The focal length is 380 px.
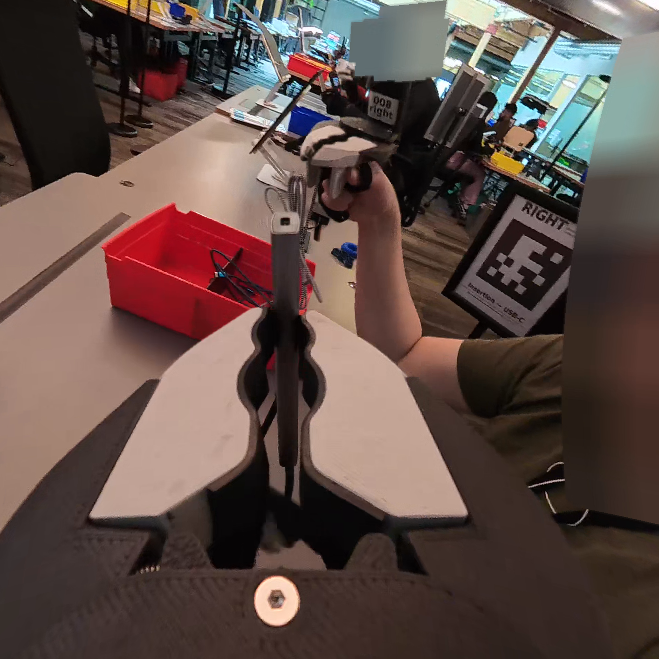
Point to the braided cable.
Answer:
[296, 202]

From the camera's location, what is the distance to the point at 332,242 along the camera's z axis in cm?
114.4

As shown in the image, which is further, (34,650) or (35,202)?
(35,202)

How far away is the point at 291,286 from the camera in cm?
11.9

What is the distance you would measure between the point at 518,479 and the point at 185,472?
6.3 centimetres

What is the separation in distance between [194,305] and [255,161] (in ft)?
3.771

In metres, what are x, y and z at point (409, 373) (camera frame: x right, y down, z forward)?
(0.119, 0.067, 0.594)

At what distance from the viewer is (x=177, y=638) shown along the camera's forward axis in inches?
1.72

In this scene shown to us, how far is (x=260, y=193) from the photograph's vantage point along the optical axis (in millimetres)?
1226

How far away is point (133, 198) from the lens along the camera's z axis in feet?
2.704

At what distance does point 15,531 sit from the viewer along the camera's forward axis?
5.6 centimetres

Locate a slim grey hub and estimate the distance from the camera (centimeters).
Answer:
(284,270), 11.5 centimeters

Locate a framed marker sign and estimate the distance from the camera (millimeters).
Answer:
(519,260), 906 millimeters

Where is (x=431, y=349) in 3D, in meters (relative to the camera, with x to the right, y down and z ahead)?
(0.150, 0.030, 0.589)

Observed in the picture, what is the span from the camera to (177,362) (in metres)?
0.097

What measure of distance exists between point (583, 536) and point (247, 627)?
44.2 cm

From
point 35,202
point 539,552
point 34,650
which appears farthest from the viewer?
point 35,202

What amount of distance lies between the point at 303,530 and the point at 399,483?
387 millimetres

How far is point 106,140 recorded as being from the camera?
1.176 m

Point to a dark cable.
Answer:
[234,275]

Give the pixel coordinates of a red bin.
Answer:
(180, 275)
